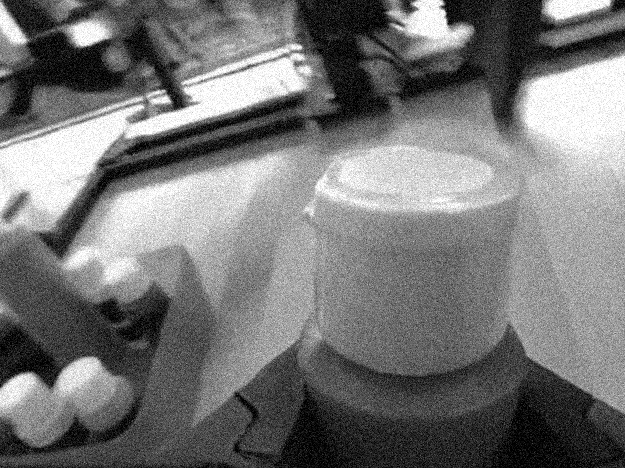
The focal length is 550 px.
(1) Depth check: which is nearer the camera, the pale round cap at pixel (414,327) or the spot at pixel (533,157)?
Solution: pale round cap at pixel (414,327)
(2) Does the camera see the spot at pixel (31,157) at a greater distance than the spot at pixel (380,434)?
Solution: yes
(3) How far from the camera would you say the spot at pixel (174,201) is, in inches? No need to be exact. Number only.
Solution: 27
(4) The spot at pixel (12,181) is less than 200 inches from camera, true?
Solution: yes
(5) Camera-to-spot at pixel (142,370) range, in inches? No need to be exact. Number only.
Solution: 18
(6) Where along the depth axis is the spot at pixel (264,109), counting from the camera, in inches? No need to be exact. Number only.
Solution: 30
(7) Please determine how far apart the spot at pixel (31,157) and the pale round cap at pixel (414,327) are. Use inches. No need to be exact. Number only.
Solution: 160
